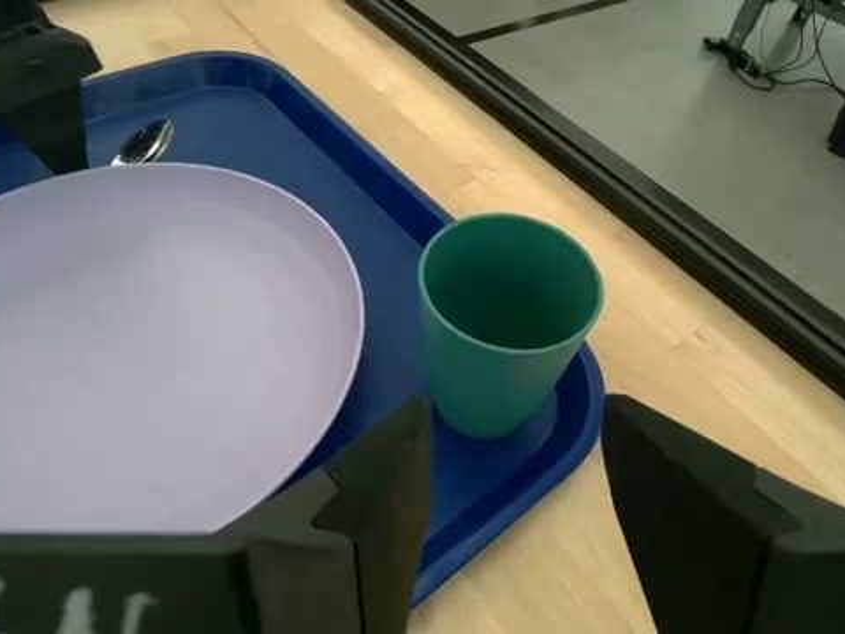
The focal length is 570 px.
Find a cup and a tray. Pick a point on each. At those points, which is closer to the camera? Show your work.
Cup: at (511, 282), depth: about 28.2 cm
Tray: at (256, 125), depth: about 44.8 cm
Compare the depths: 28.2 < 44.8
Closer: cup
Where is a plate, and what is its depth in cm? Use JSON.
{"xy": [131, 302], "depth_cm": 32.3}
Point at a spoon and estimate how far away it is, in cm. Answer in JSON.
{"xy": [143, 148], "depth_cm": 38.6}
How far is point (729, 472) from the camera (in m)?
0.071
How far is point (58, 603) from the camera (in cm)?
3.5
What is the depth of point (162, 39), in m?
0.511
